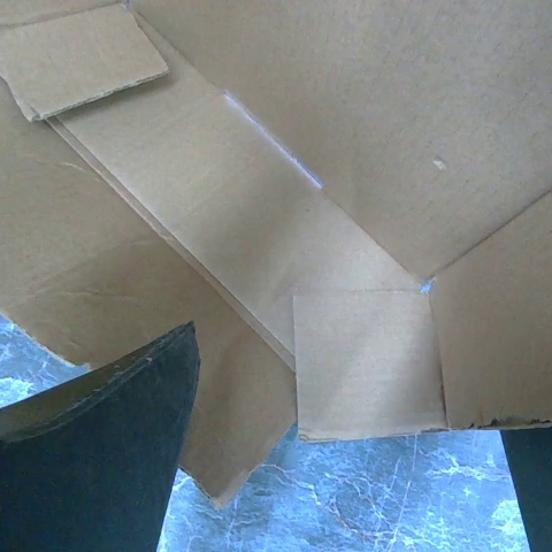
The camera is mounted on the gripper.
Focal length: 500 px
### Would you say the cardboard at [370, 385] is wider than 0.031m?
Yep.

### Estimate, in the real 3D scene, the distance from the cardboard at [370, 385] to the paper box at [472, 207].
0.069m.

